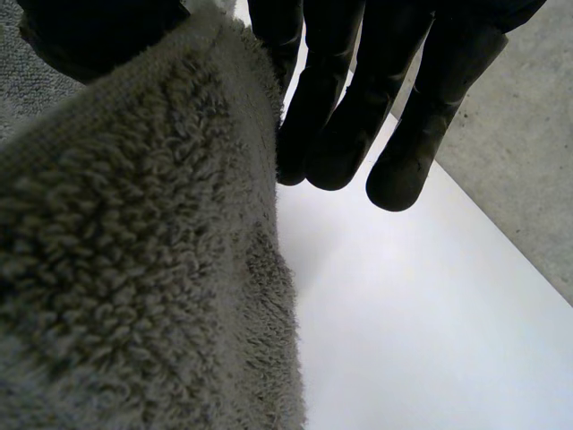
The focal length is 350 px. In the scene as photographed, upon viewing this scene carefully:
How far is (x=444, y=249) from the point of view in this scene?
38.8 centimetres

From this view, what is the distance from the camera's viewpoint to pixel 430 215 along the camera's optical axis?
1.406 ft

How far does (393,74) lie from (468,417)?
25.2 cm

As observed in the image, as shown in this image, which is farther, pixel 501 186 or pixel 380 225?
pixel 501 186

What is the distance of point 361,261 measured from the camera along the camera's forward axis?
11.58 inches

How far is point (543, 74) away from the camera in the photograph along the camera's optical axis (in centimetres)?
46.6

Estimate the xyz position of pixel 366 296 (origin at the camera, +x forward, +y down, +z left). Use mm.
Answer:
(269, 65, -64)

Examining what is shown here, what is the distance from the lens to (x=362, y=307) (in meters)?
0.260

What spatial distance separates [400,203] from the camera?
0.357 ft

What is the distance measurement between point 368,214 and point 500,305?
7.35 inches

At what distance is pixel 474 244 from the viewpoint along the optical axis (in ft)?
1.470

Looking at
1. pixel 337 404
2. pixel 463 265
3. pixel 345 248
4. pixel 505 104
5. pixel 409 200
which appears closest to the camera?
pixel 409 200

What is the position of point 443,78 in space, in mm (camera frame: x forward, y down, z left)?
(103, -39, -47)

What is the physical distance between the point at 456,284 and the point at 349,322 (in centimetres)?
17.0

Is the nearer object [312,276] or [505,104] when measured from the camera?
[312,276]

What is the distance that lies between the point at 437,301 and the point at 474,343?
4.6cm

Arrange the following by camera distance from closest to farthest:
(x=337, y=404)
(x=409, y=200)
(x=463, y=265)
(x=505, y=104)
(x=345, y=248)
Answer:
(x=409, y=200) → (x=337, y=404) → (x=345, y=248) → (x=463, y=265) → (x=505, y=104)

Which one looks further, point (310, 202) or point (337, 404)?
point (310, 202)

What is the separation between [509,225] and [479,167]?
10.1cm

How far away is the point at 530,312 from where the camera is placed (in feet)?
1.370

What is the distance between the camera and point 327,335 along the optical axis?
0.226m

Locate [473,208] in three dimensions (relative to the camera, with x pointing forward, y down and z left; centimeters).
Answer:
(53.8, -0.6, -29.1)

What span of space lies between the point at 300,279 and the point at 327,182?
13.7 cm
